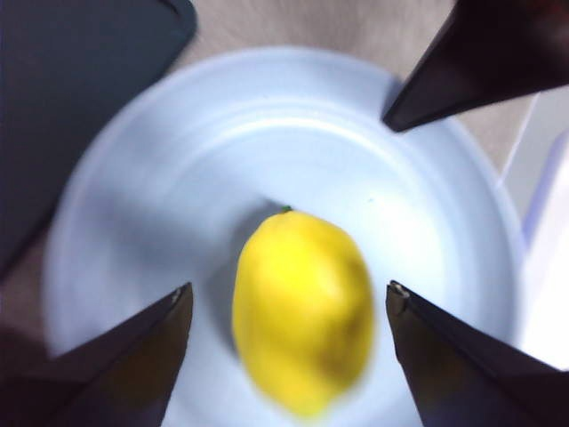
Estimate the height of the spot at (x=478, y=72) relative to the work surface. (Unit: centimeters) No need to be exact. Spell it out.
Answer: sixteen centimetres
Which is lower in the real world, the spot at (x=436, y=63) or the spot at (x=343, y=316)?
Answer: the spot at (x=343, y=316)
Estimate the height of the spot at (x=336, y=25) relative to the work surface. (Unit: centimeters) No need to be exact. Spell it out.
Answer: zero centimetres
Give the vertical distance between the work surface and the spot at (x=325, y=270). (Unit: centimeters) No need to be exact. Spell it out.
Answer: ten centimetres
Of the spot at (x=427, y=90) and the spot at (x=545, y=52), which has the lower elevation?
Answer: the spot at (x=427, y=90)
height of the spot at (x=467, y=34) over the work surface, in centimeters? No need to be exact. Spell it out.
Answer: sixteen centimetres
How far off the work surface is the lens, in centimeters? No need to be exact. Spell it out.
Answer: twenty-seven centimetres
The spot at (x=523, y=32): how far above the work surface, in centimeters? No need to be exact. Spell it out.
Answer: eighteen centimetres
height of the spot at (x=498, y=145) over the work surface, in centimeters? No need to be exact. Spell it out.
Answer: zero centimetres
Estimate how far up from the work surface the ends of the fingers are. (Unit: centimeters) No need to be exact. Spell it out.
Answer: fourteen centimetres
